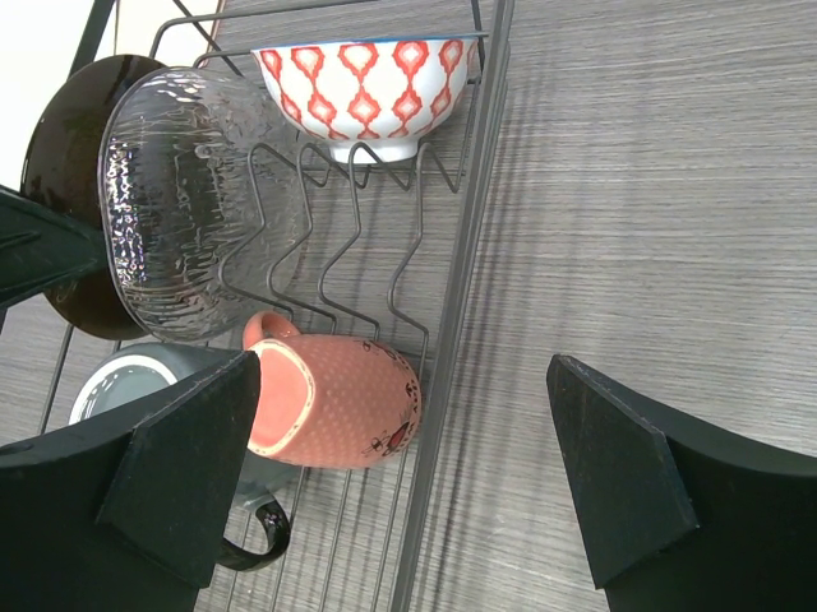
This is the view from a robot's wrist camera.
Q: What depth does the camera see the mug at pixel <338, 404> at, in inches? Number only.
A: 8.0
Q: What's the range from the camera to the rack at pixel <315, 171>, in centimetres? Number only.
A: 35.2
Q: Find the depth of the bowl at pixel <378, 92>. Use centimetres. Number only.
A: 22.4
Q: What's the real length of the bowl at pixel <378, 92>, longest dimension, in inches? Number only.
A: 3.6
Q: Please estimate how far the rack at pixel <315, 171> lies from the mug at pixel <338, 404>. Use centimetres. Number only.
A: 20.4
